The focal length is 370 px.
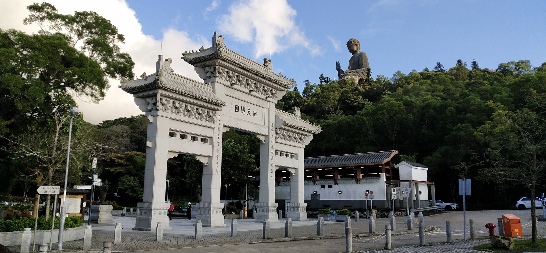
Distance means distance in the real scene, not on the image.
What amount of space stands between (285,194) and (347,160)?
8.64m

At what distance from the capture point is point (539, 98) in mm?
15797

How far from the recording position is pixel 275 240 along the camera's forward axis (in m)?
15.4

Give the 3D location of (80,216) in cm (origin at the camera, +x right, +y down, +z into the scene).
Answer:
(-889, 416, 1727)

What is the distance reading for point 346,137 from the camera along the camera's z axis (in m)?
54.8

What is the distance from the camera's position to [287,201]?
39.4m

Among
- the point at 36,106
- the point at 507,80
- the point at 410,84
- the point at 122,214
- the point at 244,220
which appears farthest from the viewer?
the point at 410,84

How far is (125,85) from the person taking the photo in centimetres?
1983

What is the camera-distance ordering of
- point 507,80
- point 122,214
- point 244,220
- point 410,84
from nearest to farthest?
point 244,220 < point 122,214 < point 507,80 < point 410,84

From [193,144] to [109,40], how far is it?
8768 millimetres

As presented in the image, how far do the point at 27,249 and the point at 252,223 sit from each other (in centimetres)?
1506

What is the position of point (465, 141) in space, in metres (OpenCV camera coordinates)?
(21.36, 1.67, 41.44)

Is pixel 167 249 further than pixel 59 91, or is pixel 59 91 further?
pixel 59 91

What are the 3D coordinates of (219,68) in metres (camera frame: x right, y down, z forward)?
(-3.28, -3.60, 23.06)

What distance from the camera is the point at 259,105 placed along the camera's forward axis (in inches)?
1027

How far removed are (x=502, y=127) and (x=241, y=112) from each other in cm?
1478

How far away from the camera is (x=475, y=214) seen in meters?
32.1

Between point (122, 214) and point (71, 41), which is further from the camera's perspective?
point (122, 214)

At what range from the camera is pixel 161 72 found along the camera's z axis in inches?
743

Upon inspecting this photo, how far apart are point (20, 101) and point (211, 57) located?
9962mm

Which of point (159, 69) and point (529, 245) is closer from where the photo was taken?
point (529, 245)

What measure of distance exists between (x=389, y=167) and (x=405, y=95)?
27.3 m

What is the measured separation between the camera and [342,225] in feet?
76.5
